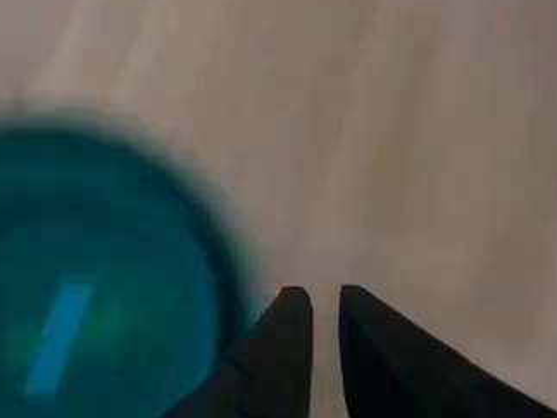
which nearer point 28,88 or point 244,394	Point 244,394
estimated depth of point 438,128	30.0 centimetres
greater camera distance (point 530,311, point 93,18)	Point 93,18
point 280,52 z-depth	31.3 centimetres
